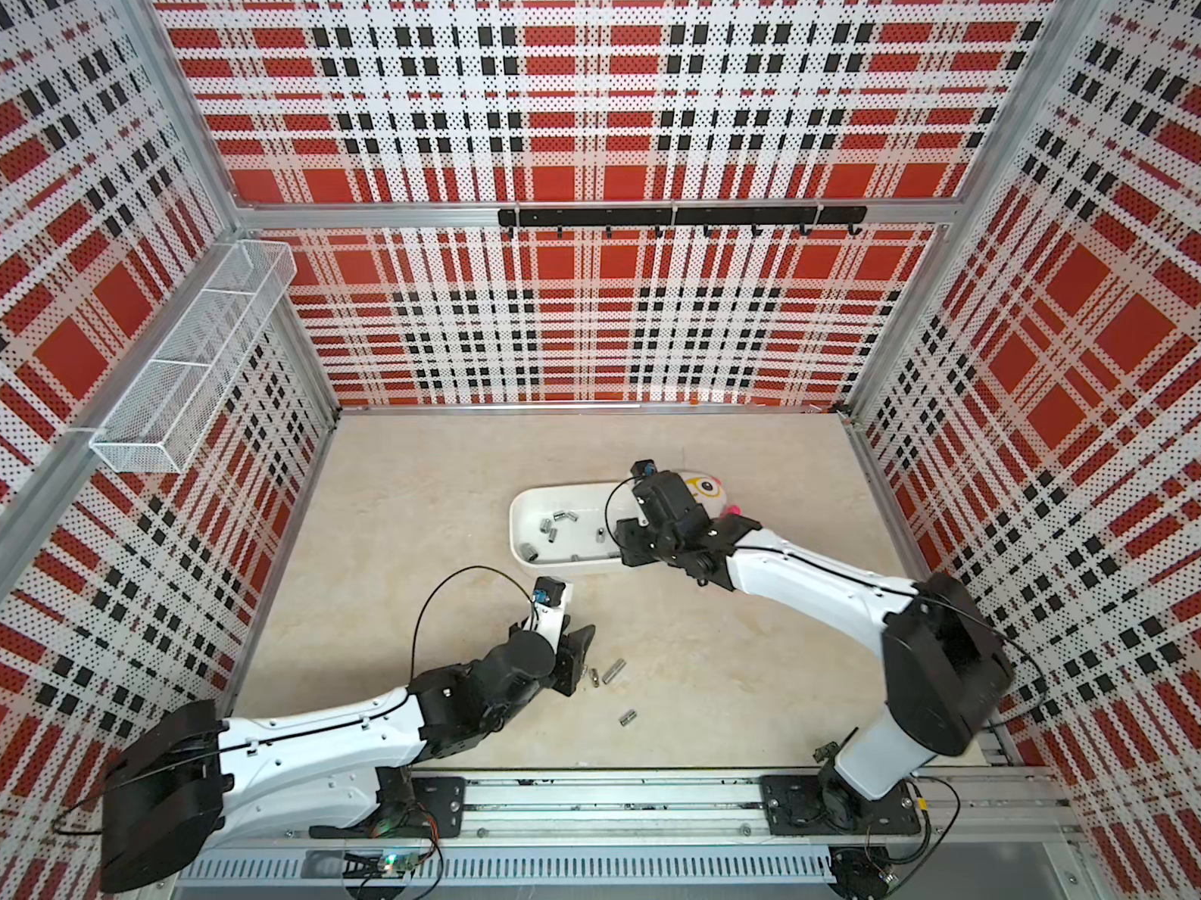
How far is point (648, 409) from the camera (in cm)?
131.6
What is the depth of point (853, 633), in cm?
50.9
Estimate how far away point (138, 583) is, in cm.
72.7
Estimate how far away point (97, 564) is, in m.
0.664
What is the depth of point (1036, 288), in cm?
79.6
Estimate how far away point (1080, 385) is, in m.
0.728
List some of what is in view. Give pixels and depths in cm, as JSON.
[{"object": "aluminium base rail", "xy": [950, 836], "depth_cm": 69.3}, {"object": "white wire mesh basket", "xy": [157, 425], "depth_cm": 69.5}]
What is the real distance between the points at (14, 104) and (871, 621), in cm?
97.8
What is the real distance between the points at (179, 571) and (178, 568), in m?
0.005
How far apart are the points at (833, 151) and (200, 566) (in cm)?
116.5
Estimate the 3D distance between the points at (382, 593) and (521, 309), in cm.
59.3
